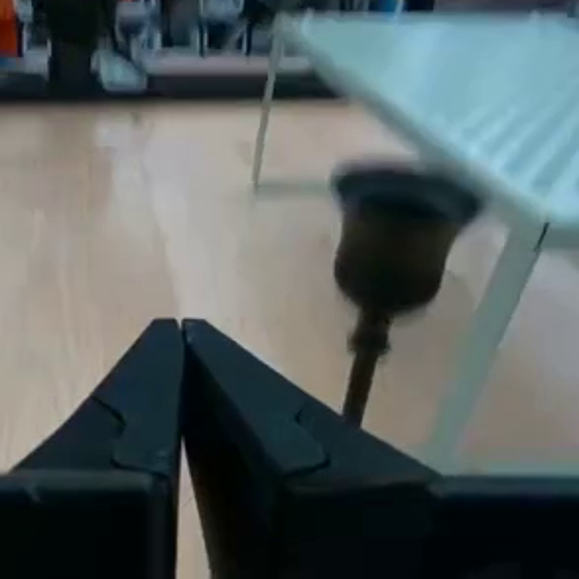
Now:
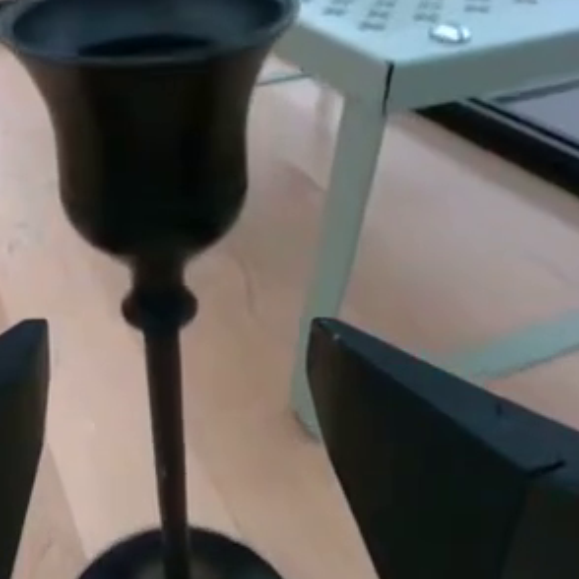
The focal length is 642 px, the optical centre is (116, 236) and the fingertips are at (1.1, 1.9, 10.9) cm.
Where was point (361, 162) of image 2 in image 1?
[509, 292]
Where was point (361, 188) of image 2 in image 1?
[505, 312]
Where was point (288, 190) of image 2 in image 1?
[443, 291]
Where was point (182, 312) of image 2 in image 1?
[380, 348]
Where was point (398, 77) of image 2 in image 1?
[551, 235]
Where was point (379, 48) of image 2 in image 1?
[540, 206]
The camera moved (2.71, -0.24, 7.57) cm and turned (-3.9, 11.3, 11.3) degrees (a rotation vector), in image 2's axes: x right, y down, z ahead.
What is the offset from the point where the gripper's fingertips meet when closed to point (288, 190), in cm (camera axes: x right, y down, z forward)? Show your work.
In image 1: (443, 291)
Lens distortion: small
With the camera's turn undone = (443, 291) rotated by (3.9, -11.3, -11.3) degrees = (297, 197)
Parallax in x = 297 - 288 = 9 px, too small to triangulate
Depth ≈ 35.9 cm
Right of the camera = (x - centre x) · depth / focal length = (288 - 116) · 35.9 / 642 = 9.6 cm
Down from the camera = (y - centre y) · depth / focal length = (190 - 236) · 35.9 / 642 = -2.6 cm
From the fingertips = (right, down, depth) - fingertips = (9.6, -2.6, 35.9) - (1.1, 1.9, 10.9) = (8.5, -4.5, 25.0) cm
Between the fingers? no
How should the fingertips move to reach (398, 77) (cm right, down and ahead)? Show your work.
In image 1: (551, 235)
Lens distortion: small
With the camera's turn undone = (551, 235) rotated by (3.9, -11.3, -11.3) degrees = (377, 128)
Parallax in y = 128 - 77 = 51 px
Pixels from centre = 128 - 236 = -108 px
Depth = (focal length · move down - pixels from centre · move ahead) / parallax = (642 · (-0.24) - (-108) · 7.57) / 51 = (-154.08 - (-817.56)) / 51 = 663.48 / 51 = 13.0 cm
Right of the camera = (x - centre x) · depth / focal length = (398 - 116) · 13.0 / 642 = 5.7 cm
Down from the camera = (y - centre y) · depth / focal length = (77 - 236) · 13.0 / 642 = -3.2 cm
From the fingertips = (right, down, depth) - fingertips = (5.7, -3.2, 13.0) - (1.1, 1.9, 10.9) = (4.6, -5.1, 2.1) cm
Between the fingers? no
